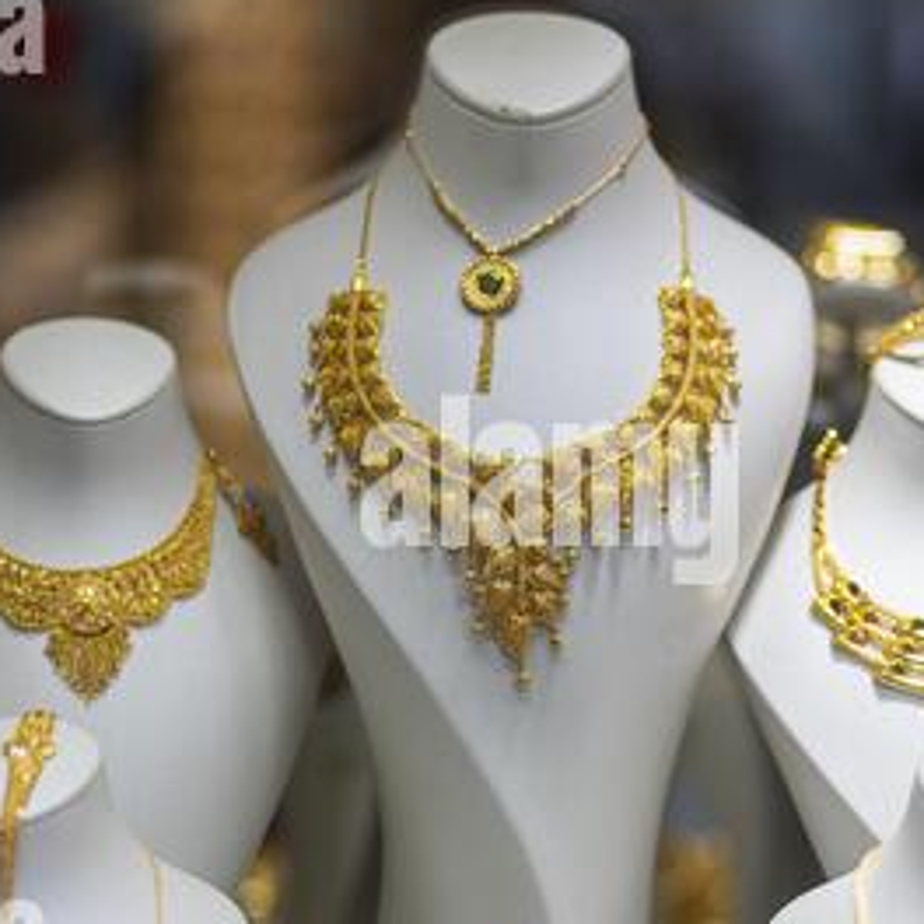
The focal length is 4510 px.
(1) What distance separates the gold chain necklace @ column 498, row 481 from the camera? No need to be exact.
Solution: It's about 1.8 metres away.
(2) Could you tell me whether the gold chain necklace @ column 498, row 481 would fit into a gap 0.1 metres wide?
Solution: No.
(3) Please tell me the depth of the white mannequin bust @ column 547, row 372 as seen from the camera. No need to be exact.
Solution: Its depth is about 1.8 metres.
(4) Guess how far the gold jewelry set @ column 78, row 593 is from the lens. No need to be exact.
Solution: Around 1.8 metres.
